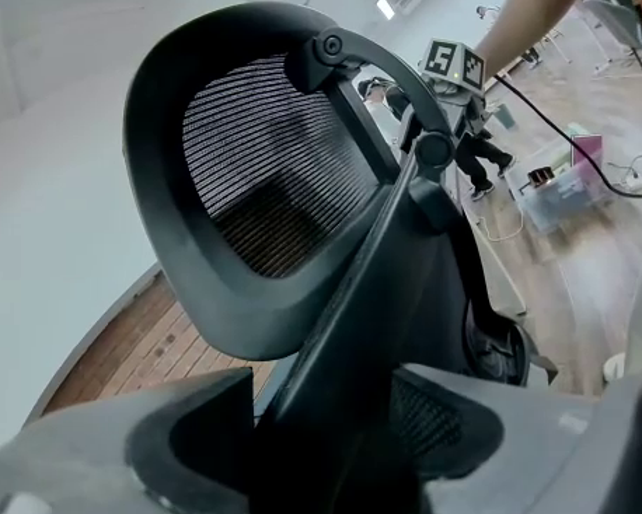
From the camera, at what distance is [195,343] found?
2.545 feet

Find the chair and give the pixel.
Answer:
(269, 178)

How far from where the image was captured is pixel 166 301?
0.77m

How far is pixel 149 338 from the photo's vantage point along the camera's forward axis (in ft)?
2.25

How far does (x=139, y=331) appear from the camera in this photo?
0.68 metres

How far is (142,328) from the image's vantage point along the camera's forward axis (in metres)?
0.69
